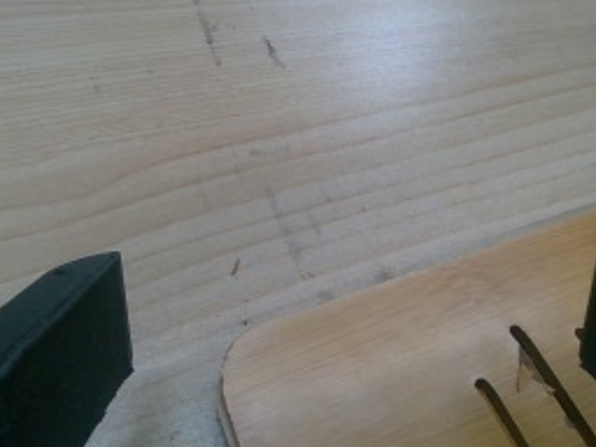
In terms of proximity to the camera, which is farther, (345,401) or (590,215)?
(590,215)

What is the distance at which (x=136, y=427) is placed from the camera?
0.11m

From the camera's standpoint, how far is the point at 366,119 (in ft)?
0.57

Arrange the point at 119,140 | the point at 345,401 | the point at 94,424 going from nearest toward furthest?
the point at 94,424 → the point at 345,401 → the point at 119,140

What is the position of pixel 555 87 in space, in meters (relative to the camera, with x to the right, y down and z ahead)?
(0.099, -0.052, 0.194)

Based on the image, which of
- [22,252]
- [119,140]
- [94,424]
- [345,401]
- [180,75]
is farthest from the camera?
[180,75]

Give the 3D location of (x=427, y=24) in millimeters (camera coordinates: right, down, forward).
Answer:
(53, -82, 210)

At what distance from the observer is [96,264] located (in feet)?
0.28

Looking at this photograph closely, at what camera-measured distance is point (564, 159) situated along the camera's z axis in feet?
0.56

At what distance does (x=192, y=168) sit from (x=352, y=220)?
2.01 inches

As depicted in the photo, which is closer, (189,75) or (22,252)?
(22,252)

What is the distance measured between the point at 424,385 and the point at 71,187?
4.36 inches

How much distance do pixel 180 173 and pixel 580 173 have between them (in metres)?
0.13

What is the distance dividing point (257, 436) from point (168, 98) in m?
0.12

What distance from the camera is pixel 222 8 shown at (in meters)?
0.20

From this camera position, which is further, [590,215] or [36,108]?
[36,108]

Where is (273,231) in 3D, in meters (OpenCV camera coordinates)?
(-0.007, 0.002, 0.143)

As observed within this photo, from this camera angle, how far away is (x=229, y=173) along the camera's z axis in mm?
154

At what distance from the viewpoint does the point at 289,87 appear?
180 millimetres

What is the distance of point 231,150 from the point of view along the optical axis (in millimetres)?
160

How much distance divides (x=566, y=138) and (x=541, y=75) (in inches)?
1.34

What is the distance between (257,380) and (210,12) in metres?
0.15

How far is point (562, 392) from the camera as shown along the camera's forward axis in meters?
0.11
